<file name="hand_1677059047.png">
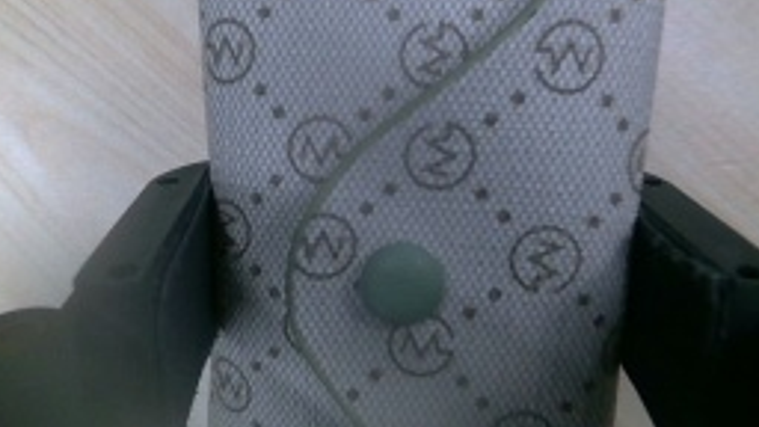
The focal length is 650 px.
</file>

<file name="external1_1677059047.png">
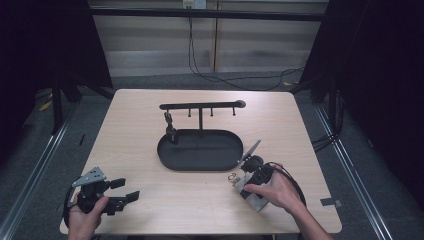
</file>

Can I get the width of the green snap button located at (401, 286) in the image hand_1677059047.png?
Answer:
Approx. 1.0 cm.
